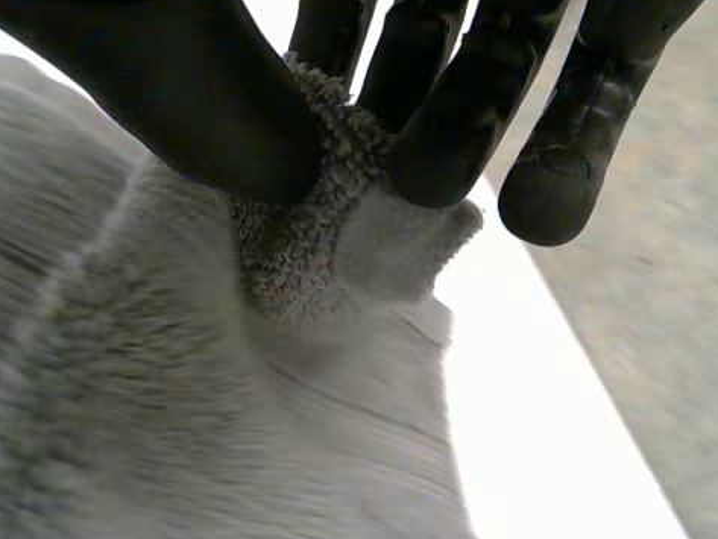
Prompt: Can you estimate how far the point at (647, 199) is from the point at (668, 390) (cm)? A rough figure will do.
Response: Around 20cm

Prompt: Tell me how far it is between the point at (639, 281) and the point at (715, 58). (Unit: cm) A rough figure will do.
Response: Around 25cm

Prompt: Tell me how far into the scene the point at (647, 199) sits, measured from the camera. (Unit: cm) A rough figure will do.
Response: Around 62cm

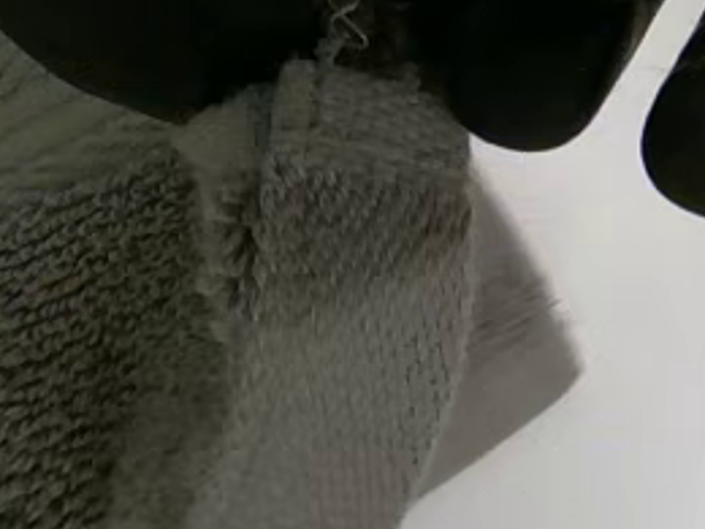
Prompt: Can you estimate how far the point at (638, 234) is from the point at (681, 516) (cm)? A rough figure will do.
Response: Around 9cm

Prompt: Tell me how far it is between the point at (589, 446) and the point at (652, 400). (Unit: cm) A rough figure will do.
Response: Around 4cm

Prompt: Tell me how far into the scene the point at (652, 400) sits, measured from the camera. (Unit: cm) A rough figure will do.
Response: Around 30cm

